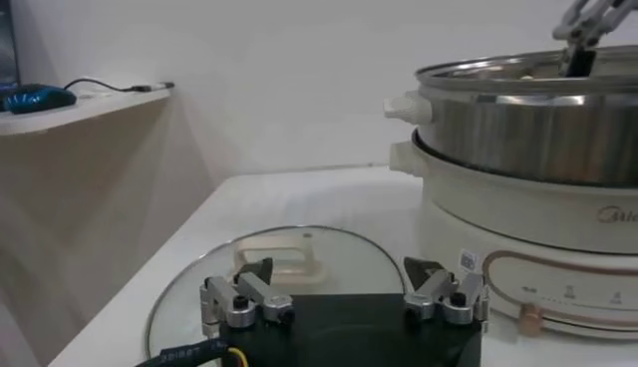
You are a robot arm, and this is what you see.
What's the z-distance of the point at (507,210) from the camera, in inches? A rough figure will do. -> about 10 in
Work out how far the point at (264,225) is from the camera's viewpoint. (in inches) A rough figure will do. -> about 21 in
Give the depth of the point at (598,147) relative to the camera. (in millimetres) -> about 212 mm
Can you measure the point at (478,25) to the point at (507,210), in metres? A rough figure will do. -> about 0.48 m
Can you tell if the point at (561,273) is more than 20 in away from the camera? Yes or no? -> no
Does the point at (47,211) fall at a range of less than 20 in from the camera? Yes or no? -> no
